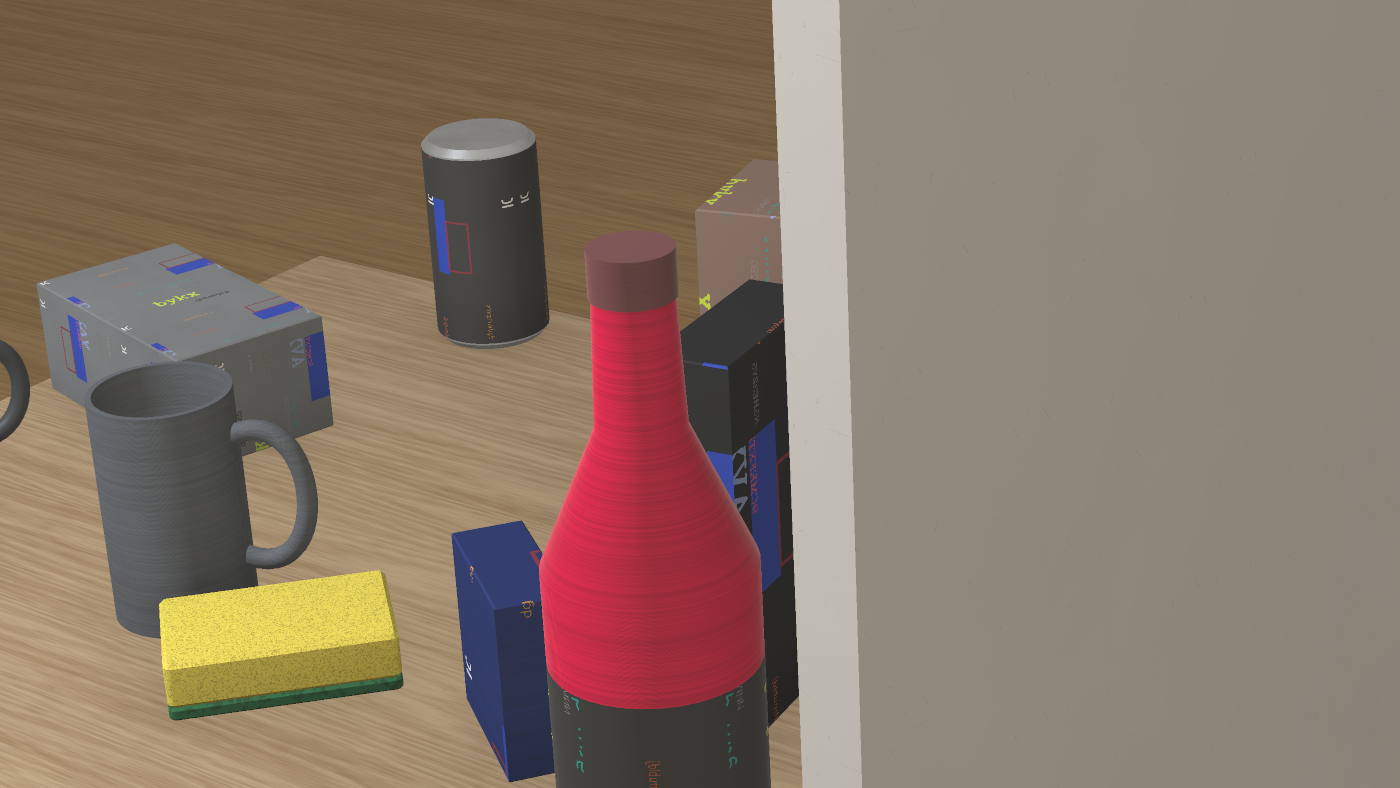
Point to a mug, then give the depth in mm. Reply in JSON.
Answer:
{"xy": [182, 487], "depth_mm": 1282}

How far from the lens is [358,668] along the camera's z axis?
4.093 feet

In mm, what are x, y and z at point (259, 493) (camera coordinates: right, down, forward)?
(-231, 52, 1455)

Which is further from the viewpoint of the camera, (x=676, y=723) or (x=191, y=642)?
(x=191, y=642)

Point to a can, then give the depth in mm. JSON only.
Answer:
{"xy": [486, 232], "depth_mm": 1588}

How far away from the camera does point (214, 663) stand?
4.043 feet

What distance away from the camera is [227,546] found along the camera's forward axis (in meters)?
1.307

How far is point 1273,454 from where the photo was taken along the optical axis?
95.1 centimetres

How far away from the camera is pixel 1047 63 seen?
76.5cm

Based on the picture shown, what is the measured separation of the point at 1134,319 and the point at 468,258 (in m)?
0.800

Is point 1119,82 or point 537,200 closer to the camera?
point 1119,82

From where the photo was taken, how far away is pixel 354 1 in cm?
482.4

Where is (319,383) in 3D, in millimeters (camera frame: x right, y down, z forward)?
(-208, -6, 1516)

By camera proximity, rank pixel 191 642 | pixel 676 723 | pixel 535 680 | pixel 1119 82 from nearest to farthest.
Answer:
pixel 1119 82 → pixel 676 723 → pixel 535 680 → pixel 191 642

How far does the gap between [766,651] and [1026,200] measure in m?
0.458

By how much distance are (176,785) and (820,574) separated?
1.731ft

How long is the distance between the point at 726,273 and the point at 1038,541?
440 mm

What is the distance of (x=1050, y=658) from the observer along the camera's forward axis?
84.2cm

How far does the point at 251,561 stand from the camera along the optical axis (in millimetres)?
1322
